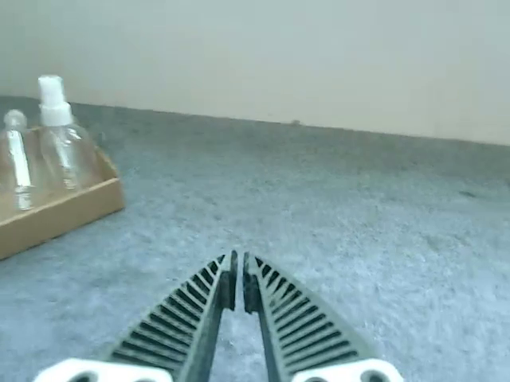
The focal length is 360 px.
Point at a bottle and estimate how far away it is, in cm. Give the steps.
Location: (68, 147)
Edges: (41, 143), (78, 125)
Span in pixels = sqrt((78 - 41)^2 + (143 - 125)^2) = 41 px
Real span: about 3.7 cm
Depth = focal length * real span / span in pixels = 360 * 3.7 / 41 = 32.5 cm
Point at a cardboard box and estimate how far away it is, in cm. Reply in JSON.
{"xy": [25, 230], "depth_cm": 32.6}
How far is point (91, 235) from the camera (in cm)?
35.9
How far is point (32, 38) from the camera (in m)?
0.505
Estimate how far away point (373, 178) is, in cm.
45.4
